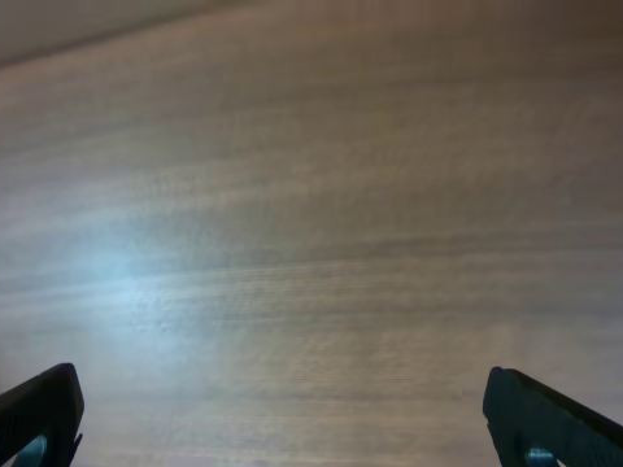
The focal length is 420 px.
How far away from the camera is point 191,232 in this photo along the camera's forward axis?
0.35 m

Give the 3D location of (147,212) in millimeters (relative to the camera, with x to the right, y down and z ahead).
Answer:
(-142, -18, 357)

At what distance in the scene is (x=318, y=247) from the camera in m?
0.32

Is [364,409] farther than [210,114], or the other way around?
[210,114]

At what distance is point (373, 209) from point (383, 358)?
0.357 ft

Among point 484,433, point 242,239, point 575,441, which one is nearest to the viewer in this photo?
point 575,441

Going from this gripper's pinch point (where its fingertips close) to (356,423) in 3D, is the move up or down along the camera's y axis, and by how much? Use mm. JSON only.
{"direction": "down", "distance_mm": 101}

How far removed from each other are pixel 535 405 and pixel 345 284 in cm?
23.7

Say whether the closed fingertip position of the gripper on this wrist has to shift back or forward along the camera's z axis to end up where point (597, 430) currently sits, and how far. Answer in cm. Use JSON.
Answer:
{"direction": "back", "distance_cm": 2.8}

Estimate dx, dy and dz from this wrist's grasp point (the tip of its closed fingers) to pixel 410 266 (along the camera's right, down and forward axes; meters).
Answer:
(0.076, -0.011, 0.214)

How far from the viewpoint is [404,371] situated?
30.0 centimetres

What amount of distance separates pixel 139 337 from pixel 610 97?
39.5 centimetres

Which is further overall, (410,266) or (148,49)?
(148,49)

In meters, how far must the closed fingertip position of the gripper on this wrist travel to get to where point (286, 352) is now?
0.23

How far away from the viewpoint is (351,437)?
0.986 feet

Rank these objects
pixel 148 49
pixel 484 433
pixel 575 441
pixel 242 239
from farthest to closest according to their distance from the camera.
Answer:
pixel 148 49
pixel 242 239
pixel 484 433
pixel 575 441

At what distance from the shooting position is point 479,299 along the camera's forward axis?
11.67 inches

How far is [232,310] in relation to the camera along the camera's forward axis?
330 mm

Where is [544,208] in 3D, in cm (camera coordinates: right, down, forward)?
(16.0, -1.7, 29.6)

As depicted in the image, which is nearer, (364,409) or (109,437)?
(364,409)

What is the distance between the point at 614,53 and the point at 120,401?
1.493 ft

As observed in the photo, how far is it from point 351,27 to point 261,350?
0.876ft

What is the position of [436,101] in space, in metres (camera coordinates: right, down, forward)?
(0.094, -0.099, 0.320)

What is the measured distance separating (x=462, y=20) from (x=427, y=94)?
6.3cm

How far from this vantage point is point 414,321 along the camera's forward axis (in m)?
0.30

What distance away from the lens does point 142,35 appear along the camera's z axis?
0.38 m

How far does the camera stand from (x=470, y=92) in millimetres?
316
